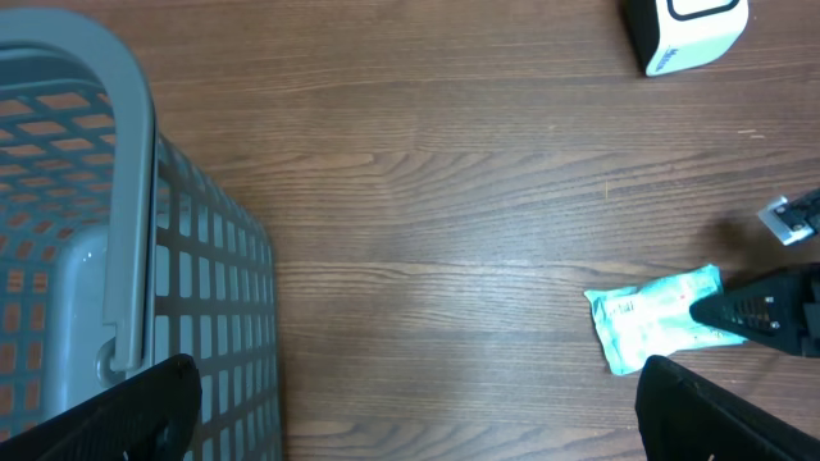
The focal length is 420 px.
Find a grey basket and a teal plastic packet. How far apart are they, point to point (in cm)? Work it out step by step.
Grey basket: pixel (137, 255), depth ≈ 16.7 cm
Teal plastic packet: pixel (647, 327), depth ≈ 41.1 cm
Offset across the image ≈ 35.5 cm
Depth offset = 41.1 - 16.7 = 24.4 cm
Distance = √(offset across the image² + depth offset²) = √(35.5² + 24.4²) = 43.1 cm
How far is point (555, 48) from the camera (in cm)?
48.1
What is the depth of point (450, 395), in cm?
41.6
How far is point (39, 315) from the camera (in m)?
0.404
